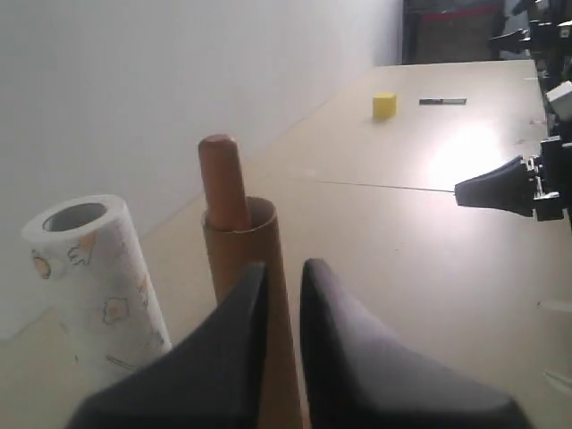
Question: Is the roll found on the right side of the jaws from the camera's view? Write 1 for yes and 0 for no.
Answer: 0

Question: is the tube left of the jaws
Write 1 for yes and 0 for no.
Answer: 1

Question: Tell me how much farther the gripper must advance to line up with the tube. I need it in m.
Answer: Approx. 0.141 metres.

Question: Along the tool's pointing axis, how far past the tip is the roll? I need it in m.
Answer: About 0.199 metres along the axis.

